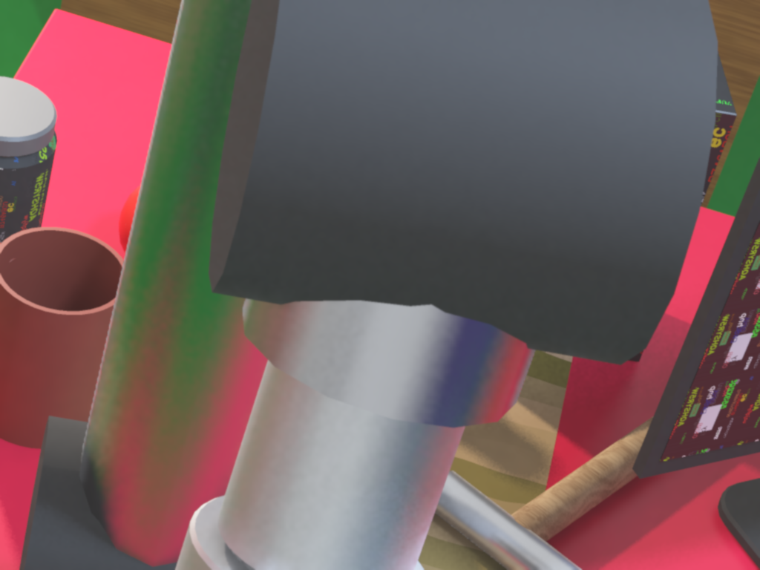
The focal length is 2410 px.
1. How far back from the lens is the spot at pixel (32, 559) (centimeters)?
115 cm
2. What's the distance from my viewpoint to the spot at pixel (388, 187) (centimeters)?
63 cm
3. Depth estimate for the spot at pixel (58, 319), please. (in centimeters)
136 cm
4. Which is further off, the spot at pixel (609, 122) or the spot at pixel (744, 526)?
The spot at pixel (744, 526)
